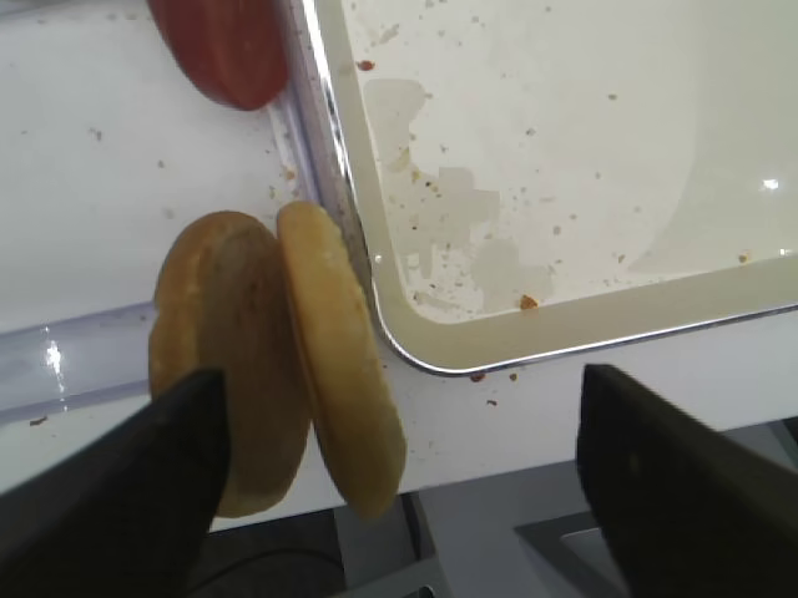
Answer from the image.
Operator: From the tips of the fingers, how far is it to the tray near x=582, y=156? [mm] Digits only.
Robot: 137
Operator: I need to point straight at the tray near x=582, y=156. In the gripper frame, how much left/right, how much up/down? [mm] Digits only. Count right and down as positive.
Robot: [66, -28]
